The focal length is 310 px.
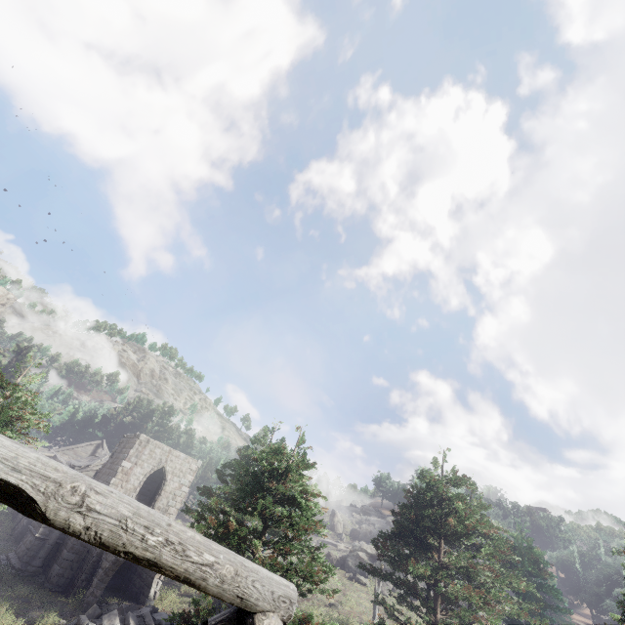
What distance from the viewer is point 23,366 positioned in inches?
1709

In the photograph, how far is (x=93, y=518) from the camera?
9.80ft

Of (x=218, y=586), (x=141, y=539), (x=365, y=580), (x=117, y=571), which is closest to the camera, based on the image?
(x=141, y=539)

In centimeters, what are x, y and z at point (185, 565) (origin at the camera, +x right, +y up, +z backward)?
(-136, -271, -334)

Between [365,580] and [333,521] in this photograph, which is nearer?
[365,580]

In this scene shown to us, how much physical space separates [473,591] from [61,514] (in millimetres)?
17548

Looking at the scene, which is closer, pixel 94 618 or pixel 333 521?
pixel 94 618

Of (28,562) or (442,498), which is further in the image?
(28,562)

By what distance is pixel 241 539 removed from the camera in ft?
35.3

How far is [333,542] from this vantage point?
5619cm

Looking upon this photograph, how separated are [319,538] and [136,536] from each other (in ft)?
238

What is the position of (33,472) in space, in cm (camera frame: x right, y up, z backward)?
(-253, -145, -284)

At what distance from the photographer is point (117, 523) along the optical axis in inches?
122

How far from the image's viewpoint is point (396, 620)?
15195 millimetres

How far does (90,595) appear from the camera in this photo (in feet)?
57.1

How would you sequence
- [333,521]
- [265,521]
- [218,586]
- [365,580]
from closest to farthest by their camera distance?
1. [218,586]
2. [265,521]
3. [365,580]
4. [333,521]

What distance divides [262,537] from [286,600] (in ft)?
26.9

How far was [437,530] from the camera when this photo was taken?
1631 cm

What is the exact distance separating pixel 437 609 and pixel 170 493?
67.3ft

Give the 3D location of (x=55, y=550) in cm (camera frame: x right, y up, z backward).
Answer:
(-1814, -1676, -2203)

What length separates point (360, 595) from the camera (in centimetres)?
3306

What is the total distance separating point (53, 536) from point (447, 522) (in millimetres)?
26279

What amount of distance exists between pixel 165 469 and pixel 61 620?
10604 mm
